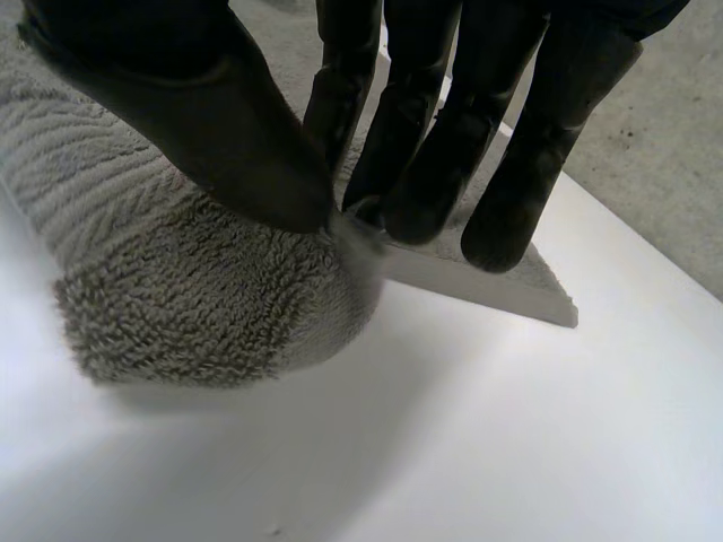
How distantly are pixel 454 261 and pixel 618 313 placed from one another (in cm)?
15.6

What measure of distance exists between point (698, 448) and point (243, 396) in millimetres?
253

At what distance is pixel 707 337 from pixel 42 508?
470 millimetres

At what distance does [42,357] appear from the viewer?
0.399ft

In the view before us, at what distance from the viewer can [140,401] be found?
0.13m

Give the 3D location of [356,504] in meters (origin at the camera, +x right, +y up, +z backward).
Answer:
(0.000, -0.071, -0.133)

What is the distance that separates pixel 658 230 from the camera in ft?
1.70

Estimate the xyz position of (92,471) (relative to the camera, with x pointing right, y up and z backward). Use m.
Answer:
(-0.065, -0.050, -0.108)

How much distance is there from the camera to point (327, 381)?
159mm

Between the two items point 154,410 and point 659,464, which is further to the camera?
point 659,464

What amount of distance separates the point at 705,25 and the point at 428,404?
0.53 meters

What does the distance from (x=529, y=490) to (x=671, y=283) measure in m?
0.38

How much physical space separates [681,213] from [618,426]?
15.44 inches

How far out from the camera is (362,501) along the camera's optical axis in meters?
0.14

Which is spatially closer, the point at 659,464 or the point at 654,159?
the point at 659,464

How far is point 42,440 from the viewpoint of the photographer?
4.26 inches

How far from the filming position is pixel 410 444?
0.16 meters

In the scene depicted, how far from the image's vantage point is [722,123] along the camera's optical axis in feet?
1.51

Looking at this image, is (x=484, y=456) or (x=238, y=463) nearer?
(x=238, y=463)

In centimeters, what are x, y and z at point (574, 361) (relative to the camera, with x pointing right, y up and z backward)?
(11.9, -5.2, -24.2)

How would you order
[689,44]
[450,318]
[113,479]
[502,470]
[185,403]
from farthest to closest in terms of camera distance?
[689,44], [450,318], [502,470], [185,403], [113,479]

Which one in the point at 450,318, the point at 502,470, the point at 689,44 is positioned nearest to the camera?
the point at 502,470

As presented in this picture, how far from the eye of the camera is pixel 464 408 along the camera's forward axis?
0.18 m
